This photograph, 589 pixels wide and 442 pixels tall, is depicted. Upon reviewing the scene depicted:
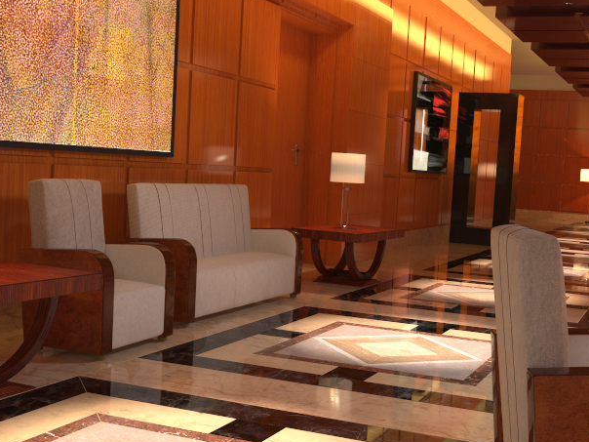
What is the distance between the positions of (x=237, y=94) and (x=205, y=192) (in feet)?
4.55

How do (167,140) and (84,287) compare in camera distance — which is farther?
(167,140)

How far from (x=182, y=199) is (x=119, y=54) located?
44.4 inches

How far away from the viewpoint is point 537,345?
248 centimetres

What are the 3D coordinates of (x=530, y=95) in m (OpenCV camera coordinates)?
(6.91, -3.68, 24.96)

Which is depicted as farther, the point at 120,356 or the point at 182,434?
the point at 120,356

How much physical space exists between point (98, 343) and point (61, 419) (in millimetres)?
1035

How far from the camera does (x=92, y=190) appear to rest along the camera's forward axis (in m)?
5.32

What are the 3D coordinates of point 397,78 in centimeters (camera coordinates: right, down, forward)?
(140, -194, 1175)

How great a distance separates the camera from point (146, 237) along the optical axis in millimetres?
6043

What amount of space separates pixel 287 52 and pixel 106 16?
3.73m

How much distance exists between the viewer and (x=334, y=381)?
14.9ft

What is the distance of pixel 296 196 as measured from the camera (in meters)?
9.96

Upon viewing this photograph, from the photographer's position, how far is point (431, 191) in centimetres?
1373

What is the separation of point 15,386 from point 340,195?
6.21m

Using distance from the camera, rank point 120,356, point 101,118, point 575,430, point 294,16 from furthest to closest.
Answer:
point 294,16 > point 101,118 > point 120,356 > point 575,430

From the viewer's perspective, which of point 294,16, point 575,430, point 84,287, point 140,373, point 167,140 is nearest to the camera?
point 575,430

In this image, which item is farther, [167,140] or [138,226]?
[167,140]

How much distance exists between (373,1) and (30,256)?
6.54 meters

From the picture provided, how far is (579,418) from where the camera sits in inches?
94.0

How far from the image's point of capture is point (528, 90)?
24989 mm

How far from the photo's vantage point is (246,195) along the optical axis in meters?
7.36

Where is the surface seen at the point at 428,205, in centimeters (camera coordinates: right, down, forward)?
(213, -25, 1364)
